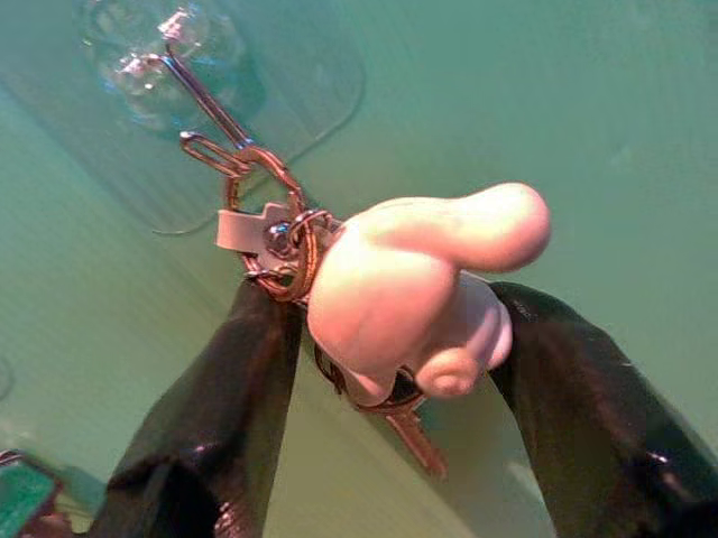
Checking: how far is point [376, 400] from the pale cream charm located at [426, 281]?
Approx. 30 mm
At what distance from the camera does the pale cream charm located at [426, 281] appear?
Approx. 73 mm
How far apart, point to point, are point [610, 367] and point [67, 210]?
Approx. 102 mm
